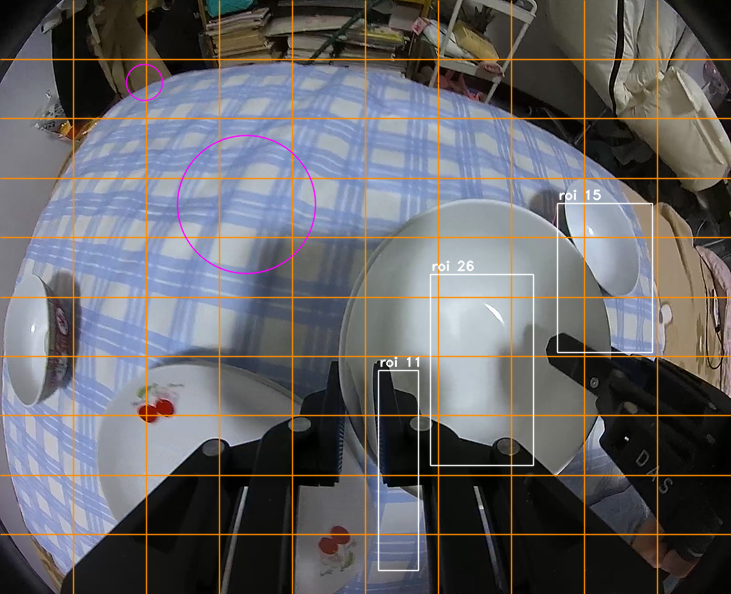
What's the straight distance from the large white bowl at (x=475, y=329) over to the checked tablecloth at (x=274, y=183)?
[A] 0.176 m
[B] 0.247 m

A

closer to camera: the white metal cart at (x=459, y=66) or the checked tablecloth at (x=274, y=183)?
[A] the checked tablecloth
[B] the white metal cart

A

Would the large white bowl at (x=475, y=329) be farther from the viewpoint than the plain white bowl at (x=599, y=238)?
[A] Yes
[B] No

B

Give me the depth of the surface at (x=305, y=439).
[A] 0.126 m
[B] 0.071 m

B

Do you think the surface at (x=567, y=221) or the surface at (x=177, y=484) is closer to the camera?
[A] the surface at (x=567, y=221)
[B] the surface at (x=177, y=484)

B

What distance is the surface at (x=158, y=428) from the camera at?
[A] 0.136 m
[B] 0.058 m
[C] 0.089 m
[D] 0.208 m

A

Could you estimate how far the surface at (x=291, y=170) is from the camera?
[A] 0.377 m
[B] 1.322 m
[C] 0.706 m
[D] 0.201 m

D

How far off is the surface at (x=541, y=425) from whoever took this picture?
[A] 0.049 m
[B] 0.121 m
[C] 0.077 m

B

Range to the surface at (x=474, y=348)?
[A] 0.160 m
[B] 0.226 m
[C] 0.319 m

A

